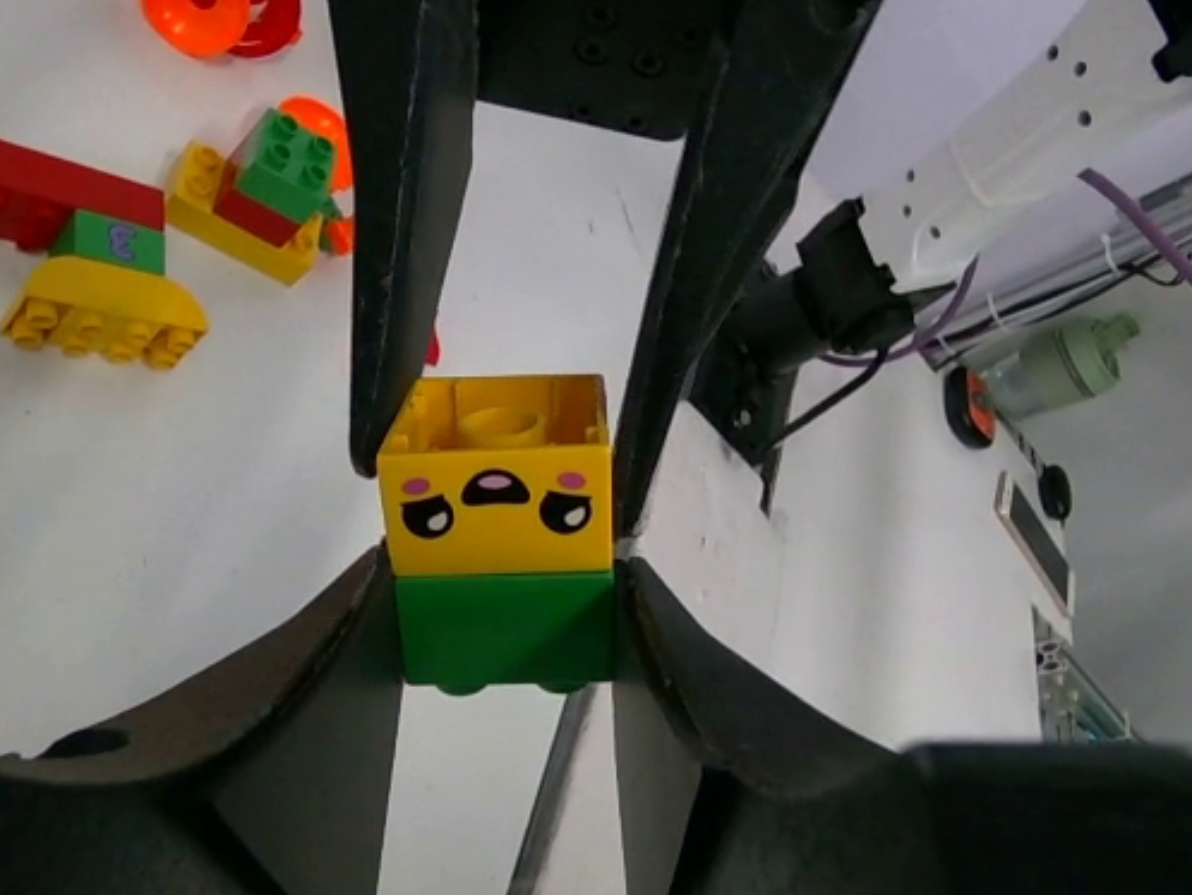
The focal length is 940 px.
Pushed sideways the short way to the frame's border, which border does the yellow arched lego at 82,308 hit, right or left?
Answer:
left
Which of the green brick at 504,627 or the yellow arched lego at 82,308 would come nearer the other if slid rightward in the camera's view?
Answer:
the yellow arched lego
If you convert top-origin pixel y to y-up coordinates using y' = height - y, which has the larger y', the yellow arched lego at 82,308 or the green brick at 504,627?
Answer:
the yellow arched lego
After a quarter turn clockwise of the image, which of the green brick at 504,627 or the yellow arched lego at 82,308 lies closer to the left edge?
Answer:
the green brick
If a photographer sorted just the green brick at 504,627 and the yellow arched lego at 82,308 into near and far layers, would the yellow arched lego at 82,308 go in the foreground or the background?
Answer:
the background
